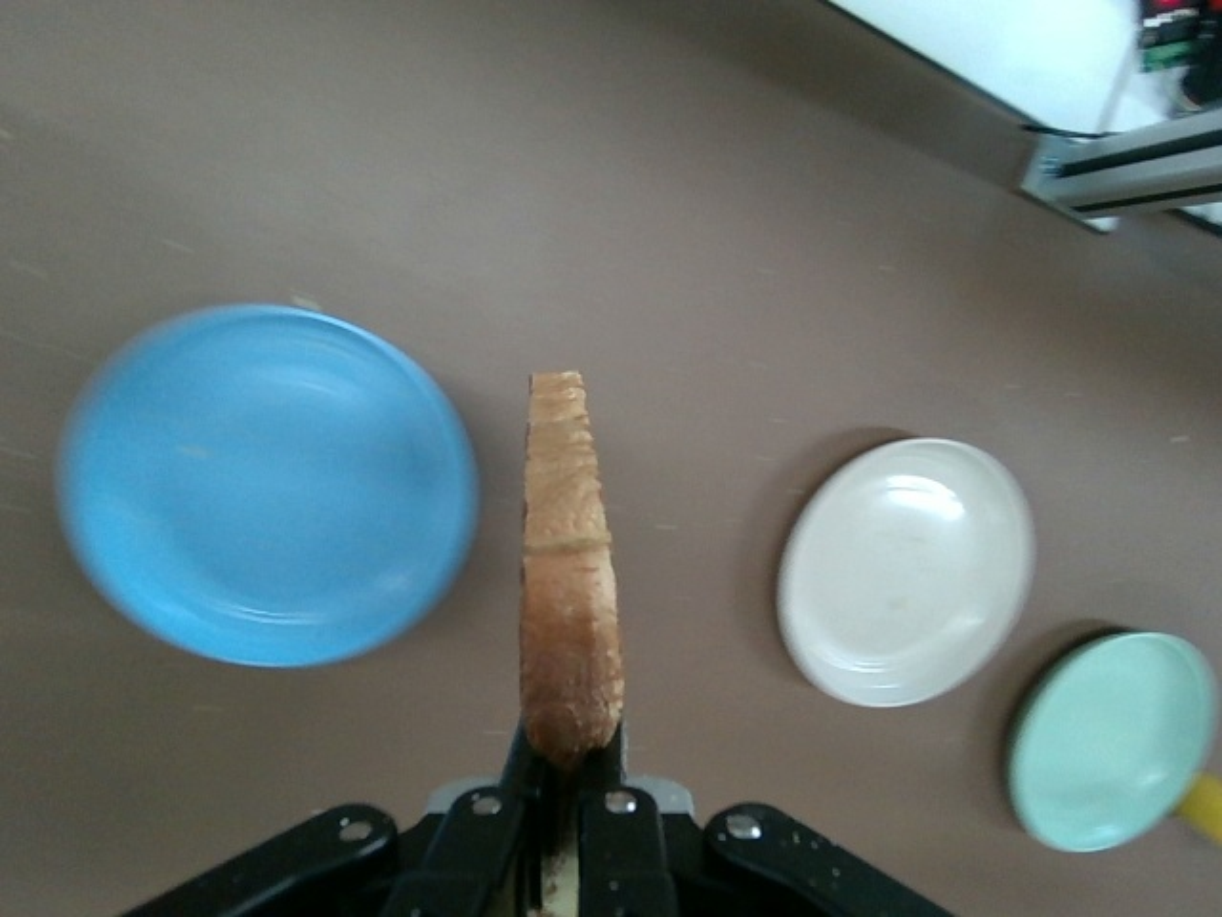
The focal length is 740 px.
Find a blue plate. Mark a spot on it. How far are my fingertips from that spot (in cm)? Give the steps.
Where the fingertips would meet: pixel (571, 746), depth ≈ 16.4 cm
Blue plate: pixel (270, 488), depth ≈ 41.1 cm
Ahead = object depth − fingertip depth = 41.1 − 16.4 = 24.7 cm
Right of the fingertips ≈ -18.3 cm
Down from the fingertips ≈ -5.0 cm
Distance = √(ahead² + right² + down²) = √(24.7² + (-18.3)² + (-5.0)²) = 31.1 cm
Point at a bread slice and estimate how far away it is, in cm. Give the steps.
Pixel: (569, 621)
Edges: (522, 571), (611, 571)
Apparent size = 611 − 522 = 89 px
True size ≈ 1.6 cm
Depth = focal length × true size ÷ apparent size = 740 × 1.6 ÷ 89 = 13.3 cm
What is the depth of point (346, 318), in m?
0.41
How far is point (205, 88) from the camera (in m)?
0.37
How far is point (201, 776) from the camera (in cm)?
44.1
